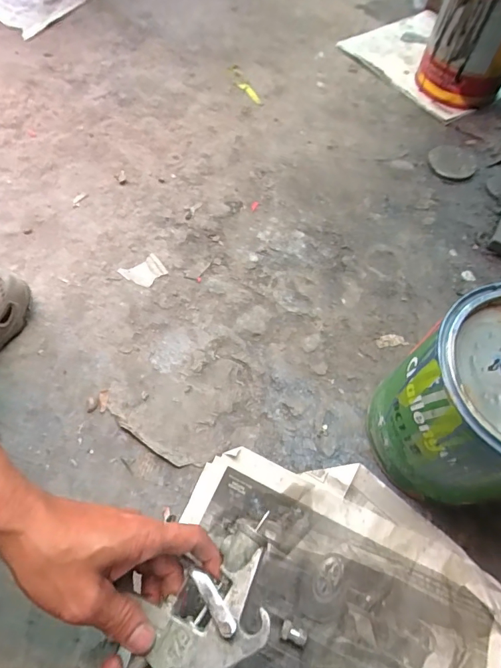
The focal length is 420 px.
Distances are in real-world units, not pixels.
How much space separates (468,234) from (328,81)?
0.443 metres

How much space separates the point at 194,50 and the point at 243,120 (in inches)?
8.40

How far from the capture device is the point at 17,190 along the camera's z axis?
648 mm

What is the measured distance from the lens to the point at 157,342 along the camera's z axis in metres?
0.542

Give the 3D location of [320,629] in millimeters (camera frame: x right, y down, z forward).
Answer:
(68, 288, 410)

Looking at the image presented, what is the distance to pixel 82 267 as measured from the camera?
593 millimetres

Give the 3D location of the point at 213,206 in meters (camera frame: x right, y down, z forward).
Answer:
(-0.057, -0.198, 0.655)

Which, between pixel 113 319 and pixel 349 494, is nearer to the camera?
pixel 349 494

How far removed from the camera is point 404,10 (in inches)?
38.88

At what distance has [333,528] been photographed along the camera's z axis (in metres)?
0.450

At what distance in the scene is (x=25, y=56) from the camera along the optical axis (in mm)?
807

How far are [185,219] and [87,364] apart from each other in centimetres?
26.5

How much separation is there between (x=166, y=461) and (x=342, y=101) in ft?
2.440

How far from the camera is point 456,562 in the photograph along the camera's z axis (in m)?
0.424

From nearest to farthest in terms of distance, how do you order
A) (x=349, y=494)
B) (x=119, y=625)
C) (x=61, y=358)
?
(x=119, y=625)
(x=349, y=494)
(x=61, y=358)

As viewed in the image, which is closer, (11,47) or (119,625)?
(119,625)

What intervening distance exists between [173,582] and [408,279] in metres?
0.503

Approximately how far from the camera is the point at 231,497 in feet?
1.500

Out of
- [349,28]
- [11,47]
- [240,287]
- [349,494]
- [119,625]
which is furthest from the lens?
[349,28]

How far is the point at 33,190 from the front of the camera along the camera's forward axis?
0.655 meters

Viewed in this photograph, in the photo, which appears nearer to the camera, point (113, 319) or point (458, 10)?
point (113, 319)

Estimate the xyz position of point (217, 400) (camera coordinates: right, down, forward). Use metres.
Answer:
(-0.040, 0.082, 0.515)

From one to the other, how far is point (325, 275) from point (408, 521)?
1.096 feet
